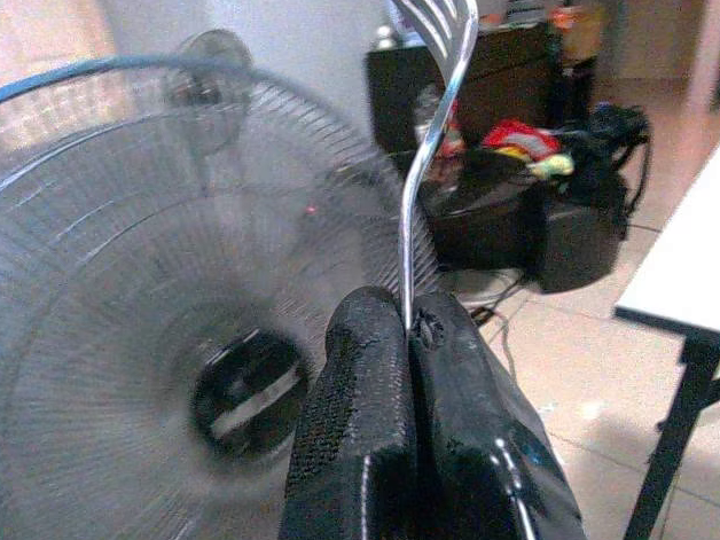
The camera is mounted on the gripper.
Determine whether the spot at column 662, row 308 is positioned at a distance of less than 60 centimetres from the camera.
Yes.
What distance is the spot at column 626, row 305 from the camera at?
Depth: 42.1 centimetres.
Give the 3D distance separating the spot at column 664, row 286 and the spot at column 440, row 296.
About 44.4 centimetres apart.
